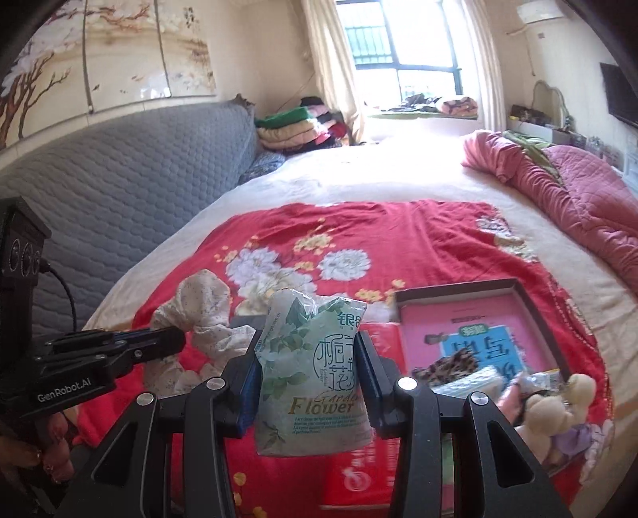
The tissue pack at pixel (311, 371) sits 9 cm from the camera.
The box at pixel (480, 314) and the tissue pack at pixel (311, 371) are 34 cm apart.
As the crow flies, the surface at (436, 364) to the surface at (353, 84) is 273 cm.
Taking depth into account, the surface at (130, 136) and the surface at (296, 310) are 108 cm apart.
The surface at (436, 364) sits 24 cm from the camera.
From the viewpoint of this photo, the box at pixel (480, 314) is 31 cm away.
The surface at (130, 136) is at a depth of 67 cm.
